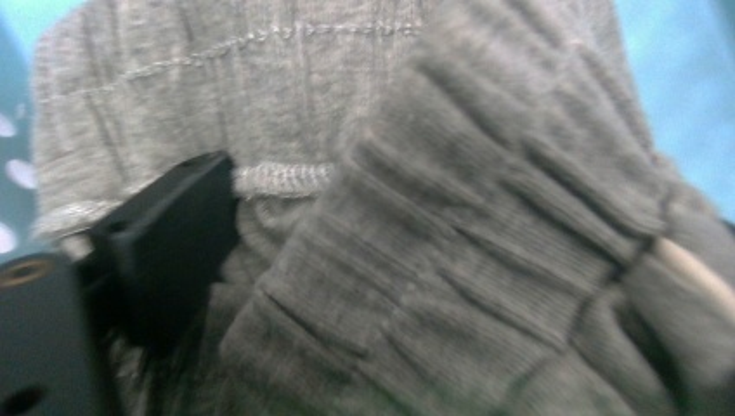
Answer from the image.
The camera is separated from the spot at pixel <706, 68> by 11 centimetres.
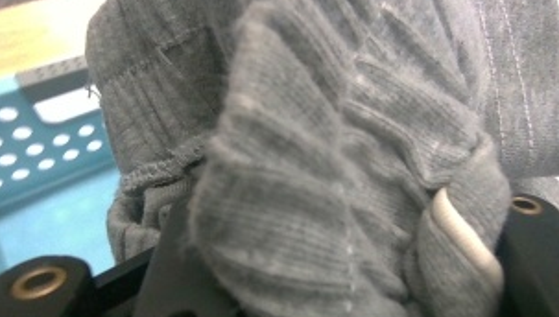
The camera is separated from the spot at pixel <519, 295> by 6 centimetres.
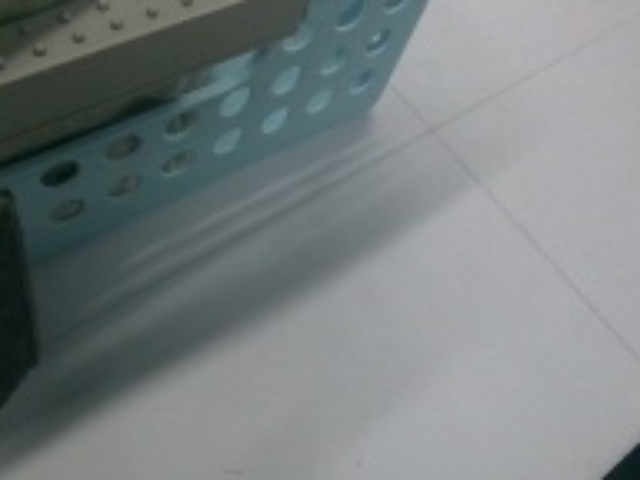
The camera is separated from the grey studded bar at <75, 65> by 11 centimetres.
